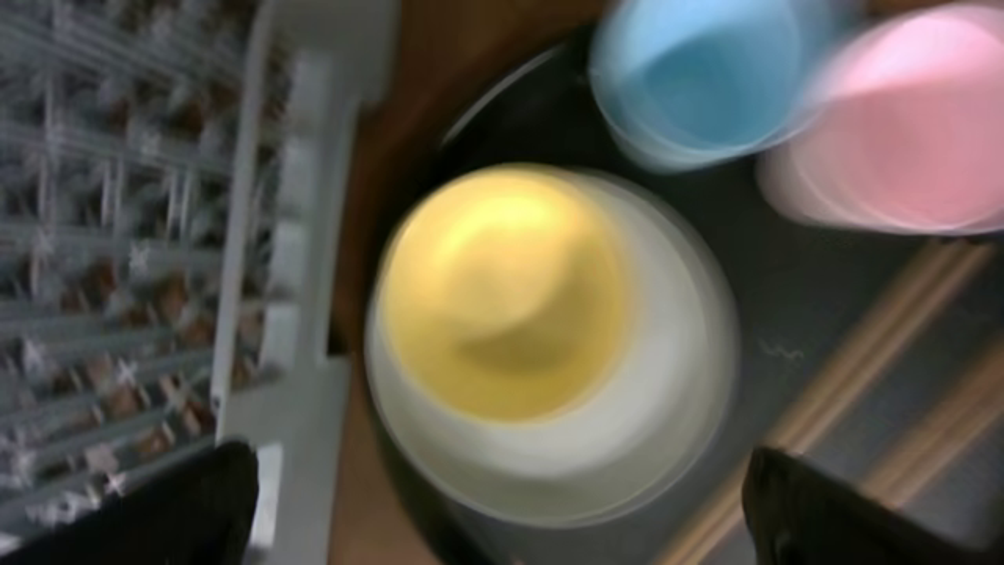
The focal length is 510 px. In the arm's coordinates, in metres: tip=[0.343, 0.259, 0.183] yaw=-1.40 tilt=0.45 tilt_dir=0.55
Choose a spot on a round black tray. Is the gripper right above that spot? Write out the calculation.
Round black tray: pixel (807, 273)
Where the gripper would land: (560, 342)
Gap right in the image ~ 0.125 m
Gap up in the image ~ 0.038 m
Image right, in the arm's axes = (cos(yaw), sin(yaw)) = (cos(-1.40), sin(-1.40)) = (0.170, -0.985)
Image up, in the arm's axes = (-sin(yaw), cos(yaw)) = (0.985, 0.170)
Move = gap right * image right + gap up * image up = 0.125 * (0.170, -0.985) + 0.038 * (0.985, 0.170) = (0.059, -0.117) m
Target = tip + move = (0.343, 0.259) + (0.059, -0.117) = (0.402, 0.142) m
Length of the move = sqrt(0.059**2 + (-0.117)**2) = 0.131 m
Lined up (within 0.02 m)? 0.131 >= 0.02, so no
